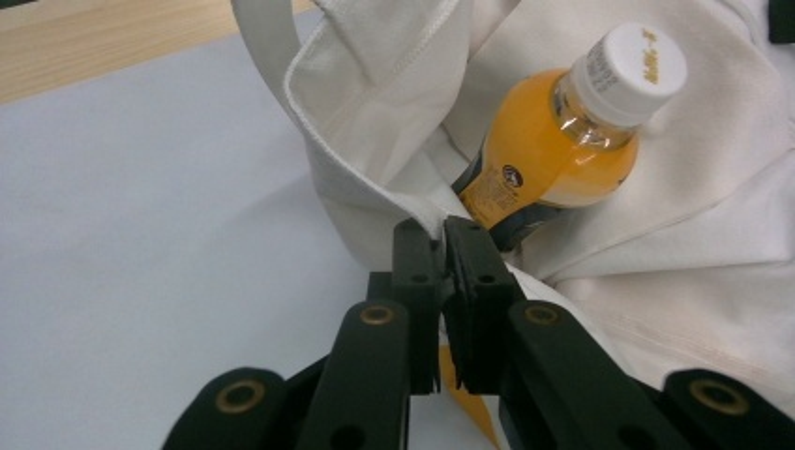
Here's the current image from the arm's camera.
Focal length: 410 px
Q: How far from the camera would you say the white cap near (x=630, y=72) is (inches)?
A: 5 in
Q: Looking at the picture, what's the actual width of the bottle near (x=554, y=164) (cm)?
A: 5 cm
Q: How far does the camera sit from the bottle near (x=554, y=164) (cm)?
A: 15 cm
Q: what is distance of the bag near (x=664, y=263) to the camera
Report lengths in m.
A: 0.21 m
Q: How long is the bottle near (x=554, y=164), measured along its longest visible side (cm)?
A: 12 cm
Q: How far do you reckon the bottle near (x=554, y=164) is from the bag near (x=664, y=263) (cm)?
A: 11 cm
